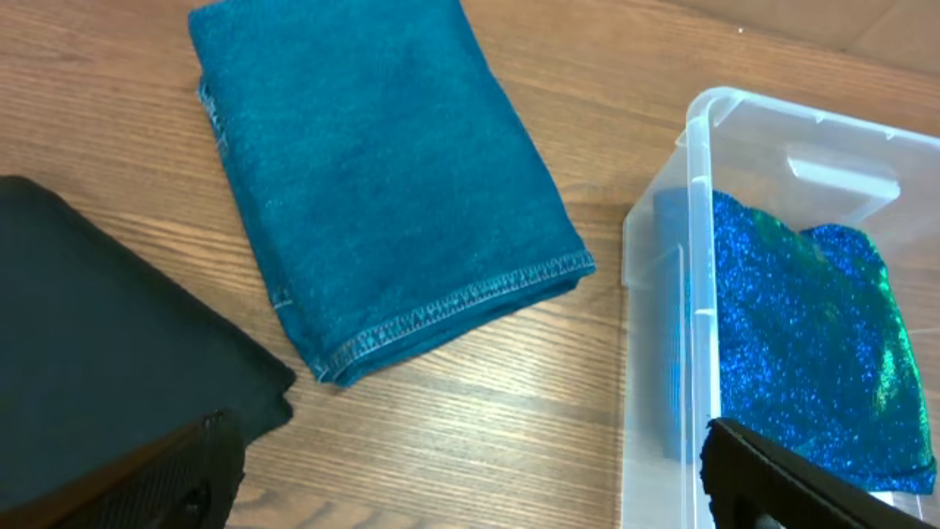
### As pictured, is the container @ (817, 166) to the left or the right of the gripper fingers?
right

### Tell me whether the container @ (817, 166) is left or right of the blue cloth @ (409, 228) in the image.
right

### Suppose the gripper extends 90 mm forward. Do the fingertips end up short of the point level with the blue cloth @ (409, 228)?
yes

### Can you tell me whether moving the gripper 110 mm forward would leave its fingertips short of the container @ (817, 166)?
yes

